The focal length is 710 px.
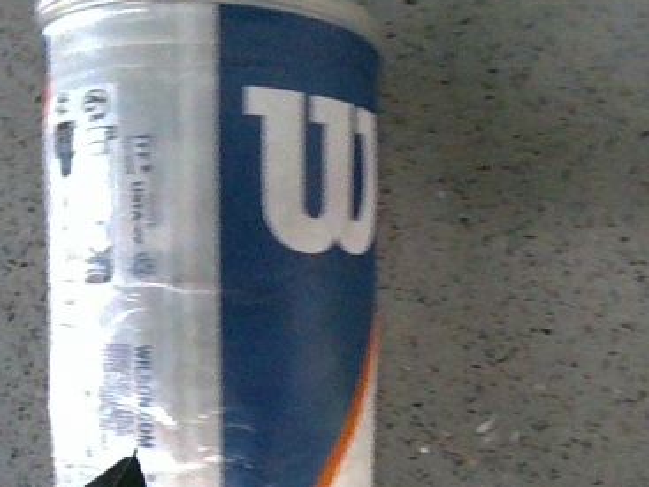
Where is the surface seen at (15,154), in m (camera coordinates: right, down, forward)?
(-0.089, -0.025, 0.213)

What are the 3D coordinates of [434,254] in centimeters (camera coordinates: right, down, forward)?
(3.0, 0.3, 19.3)

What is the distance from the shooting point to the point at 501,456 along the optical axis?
188 mm

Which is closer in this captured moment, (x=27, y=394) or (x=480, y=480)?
(x=480, y=480)

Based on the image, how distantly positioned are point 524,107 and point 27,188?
143mm

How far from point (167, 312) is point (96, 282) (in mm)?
16

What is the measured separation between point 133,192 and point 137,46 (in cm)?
2.5

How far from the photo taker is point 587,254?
18.5 cm

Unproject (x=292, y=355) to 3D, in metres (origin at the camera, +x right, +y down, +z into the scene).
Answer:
(-0.006, 0.021, 0.133)

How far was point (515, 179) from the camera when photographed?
0.620ft

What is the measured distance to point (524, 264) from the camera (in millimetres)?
188

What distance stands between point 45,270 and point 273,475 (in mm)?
115

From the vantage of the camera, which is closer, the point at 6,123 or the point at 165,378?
the point at 165,378

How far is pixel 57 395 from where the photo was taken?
14.3cm

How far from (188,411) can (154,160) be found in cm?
4.6

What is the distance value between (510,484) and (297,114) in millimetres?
119

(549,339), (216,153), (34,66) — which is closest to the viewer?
(216,153)

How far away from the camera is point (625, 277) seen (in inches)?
7.22

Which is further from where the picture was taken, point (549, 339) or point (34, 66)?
point (34, 66)

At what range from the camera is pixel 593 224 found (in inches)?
7.29

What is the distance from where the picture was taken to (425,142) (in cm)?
19.3

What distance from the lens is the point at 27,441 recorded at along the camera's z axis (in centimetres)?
21.2

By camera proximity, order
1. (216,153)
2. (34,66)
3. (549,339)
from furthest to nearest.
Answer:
(34,66)
(549,339)
(216,153)
